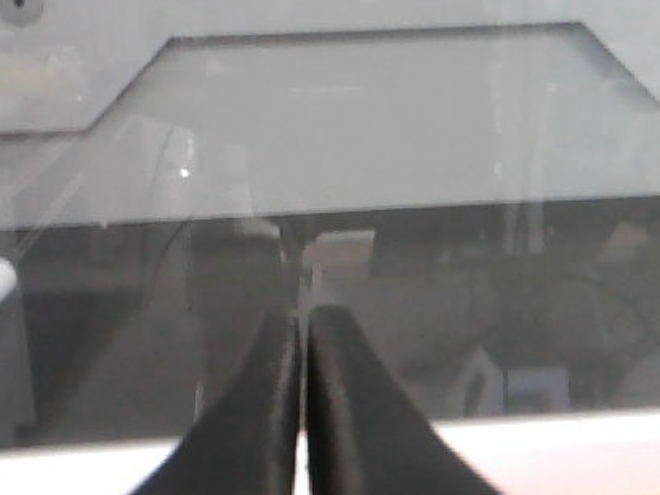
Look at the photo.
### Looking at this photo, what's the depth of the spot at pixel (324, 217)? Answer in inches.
Measured from the camera, the spot at pixel (324, 217) is 39.9 inches away.

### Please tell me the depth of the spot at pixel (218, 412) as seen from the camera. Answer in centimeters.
Seen from the camera, the spot at pixel (218, 412) lies at a depth of 8.7 centimeters.

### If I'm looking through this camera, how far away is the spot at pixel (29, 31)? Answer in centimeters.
The spot at pixel (29, 31) appears at a camera distance of 89.4 centimeters.

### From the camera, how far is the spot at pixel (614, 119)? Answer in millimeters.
The camera is separated from the spot at pixel (614, 119) by 1037 millimeters.

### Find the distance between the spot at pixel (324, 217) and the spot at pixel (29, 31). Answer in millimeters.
Straight-line distance, the spot at pixel (324, 217) to the spot at pixel (29, 31): 420 millimeters.

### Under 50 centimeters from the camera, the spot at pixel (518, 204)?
Nope.

